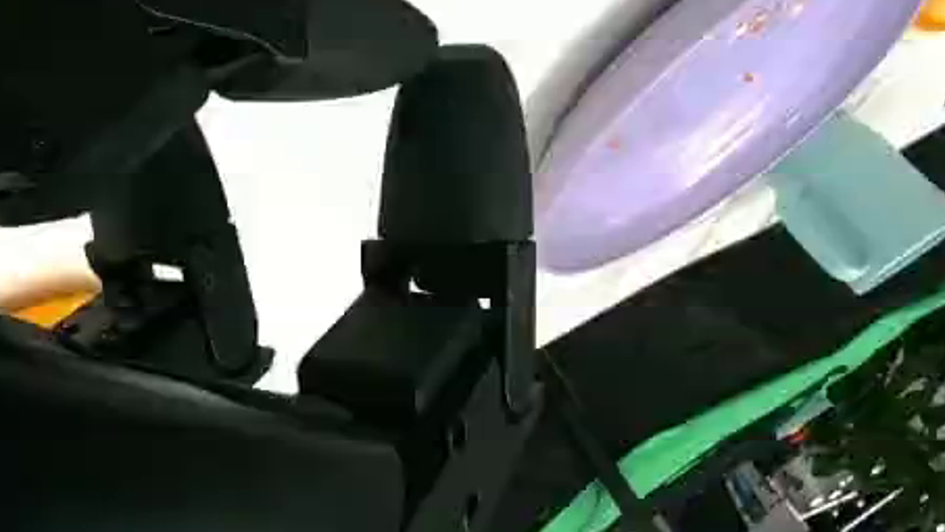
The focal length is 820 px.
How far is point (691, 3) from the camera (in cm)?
26.5
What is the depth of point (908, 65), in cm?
51.4
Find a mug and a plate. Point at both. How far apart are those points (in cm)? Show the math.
Mug: pixel (868, 205), depth: about 47.7 cm
Plate: pixel (733, 84), depth: about 36.7 cm
Offset in the image plane: about 13.2 cm
Depth offset = 47.7 - 36.7 = 11.0 cm
Total distance = sqrt(offset in the image plane^2 + depth offset^2) = sqrt(13.2^2 + 11.0^2) = 17.2 cm
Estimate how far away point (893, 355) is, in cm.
392.6
